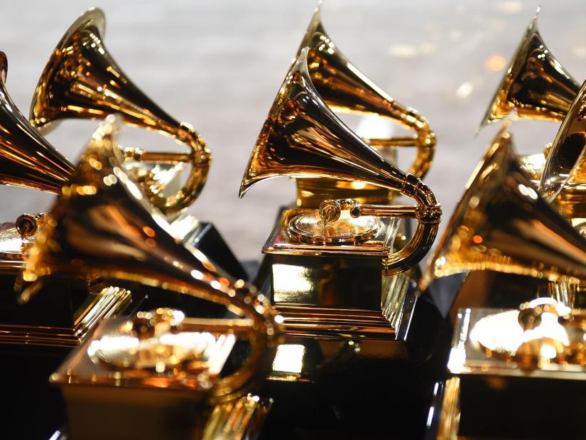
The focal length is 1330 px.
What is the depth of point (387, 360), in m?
0.924
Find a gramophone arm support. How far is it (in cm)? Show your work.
Pixel: (419, 211)
Edge pixels: (321, 204), (437, 231)
Span in pixels = sqrt((437 - 321)^2 + (231 - 204)^2) = 119 px
Real span: about 8.5 cm
Distance = focal length * real span / span in pixels = 1330 * 8.5 / 119 = 95.0 cm
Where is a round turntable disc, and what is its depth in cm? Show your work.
Pixel: (150, 350)
Edge pixels: (88, 353), (212, 343)
Span in pixels = sqrt((212 - 88)^2 + (353 - 343)^2) = 124 px
Real span: about 7.1 cm
Distance = focal length * real span / span in pixels = 1330 * 7.1 / 124 = 76.2 cm
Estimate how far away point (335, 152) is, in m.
0.947
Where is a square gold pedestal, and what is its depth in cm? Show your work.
Pixel: (152, 416)
Edge pixels: (64, 401), (256, 429)
Span in pixels = sqrt((256 - 64)^2 + (429 - 401)^2) = 194 px
Real span: about 11.1 cm
Distance = focal length * real span / span in pixels = 1330 * 11.1 / 194 = 76.1 cm
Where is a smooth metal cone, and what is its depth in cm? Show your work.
Pixel: (139, 250)
Edge pixels: (62, 192), (273, 348)
Span in pixels = sqrt((273 - 62)^2 + (348 - 192)^2) = 262 px
Real span: about 15.0 cm
Distance = focal length * real span / span in pixels = 1330 * 15.0 / 262 = 76.1 cm
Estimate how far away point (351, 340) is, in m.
0.928
